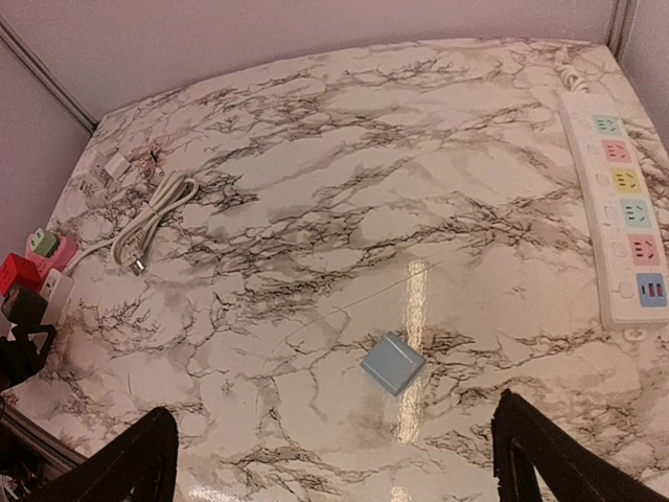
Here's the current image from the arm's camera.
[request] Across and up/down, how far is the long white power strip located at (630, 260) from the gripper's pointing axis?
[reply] Move the gripper 11.5 in right and 1.4 in down.
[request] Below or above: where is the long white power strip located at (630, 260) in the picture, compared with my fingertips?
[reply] In the picture, the long white power strip located at (630, 260) is above the fingertips.
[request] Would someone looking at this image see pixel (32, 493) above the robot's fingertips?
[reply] No.
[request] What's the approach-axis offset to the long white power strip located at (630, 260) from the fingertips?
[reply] About 6.5 in along the axis.
